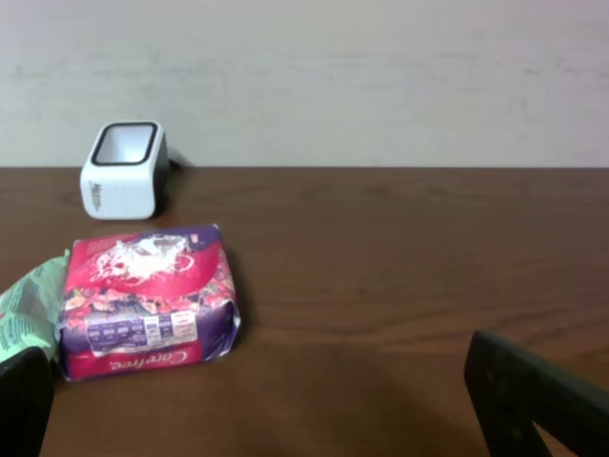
need width of the pink-and-purple packet
Answer in cm. 12.0 centimeters
